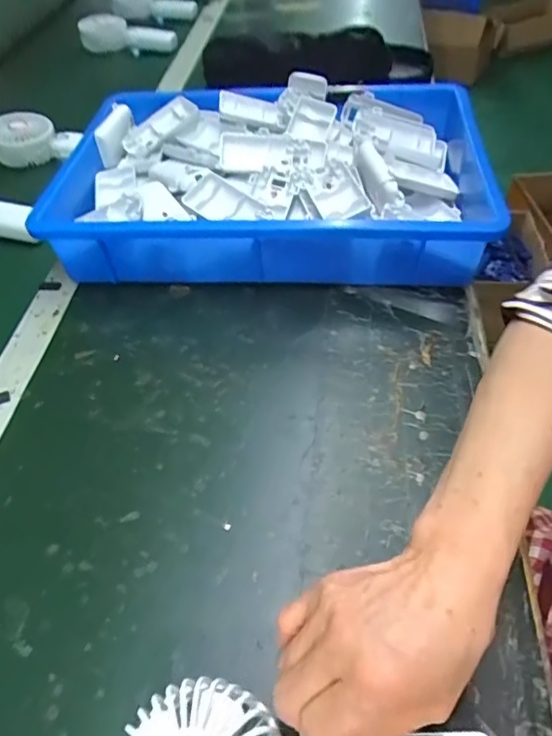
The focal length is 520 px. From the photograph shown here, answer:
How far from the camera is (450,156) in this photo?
622 mm

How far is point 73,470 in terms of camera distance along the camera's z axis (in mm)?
398

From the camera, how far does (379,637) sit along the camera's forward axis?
0.227 meters

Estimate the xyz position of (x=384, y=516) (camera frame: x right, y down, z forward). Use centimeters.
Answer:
(7.6, 10.5, 36.6)

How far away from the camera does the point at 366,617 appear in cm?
24.0

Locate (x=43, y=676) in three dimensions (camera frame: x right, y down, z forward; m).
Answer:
(-0.140, 0.186, 0.313)

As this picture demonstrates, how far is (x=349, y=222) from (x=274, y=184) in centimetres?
12.6

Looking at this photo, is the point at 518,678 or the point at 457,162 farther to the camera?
the point at 457,162

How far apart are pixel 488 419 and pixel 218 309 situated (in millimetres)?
297

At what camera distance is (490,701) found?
292 mm

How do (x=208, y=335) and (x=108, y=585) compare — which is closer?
(x=108, y=585)

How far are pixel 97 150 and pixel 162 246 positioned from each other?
0.632ft

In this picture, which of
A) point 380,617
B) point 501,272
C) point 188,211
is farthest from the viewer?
point 501,272

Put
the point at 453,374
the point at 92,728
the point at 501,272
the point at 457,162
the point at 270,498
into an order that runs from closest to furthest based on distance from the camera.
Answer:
the point at 92,728
the point at 270,498
the point at 453,374
the point at 457,162
the point at 501,272

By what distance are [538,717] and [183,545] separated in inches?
9.15

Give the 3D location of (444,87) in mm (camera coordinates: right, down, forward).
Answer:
(206, -343, 636)

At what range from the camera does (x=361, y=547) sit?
354 millimetres

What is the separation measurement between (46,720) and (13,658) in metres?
0.045

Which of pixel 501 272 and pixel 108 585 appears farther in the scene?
pixel 501 272

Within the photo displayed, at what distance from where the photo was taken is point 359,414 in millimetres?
422

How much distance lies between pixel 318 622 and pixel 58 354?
1.139ft

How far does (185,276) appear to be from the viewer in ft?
1.693

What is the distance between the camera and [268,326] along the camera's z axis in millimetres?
490
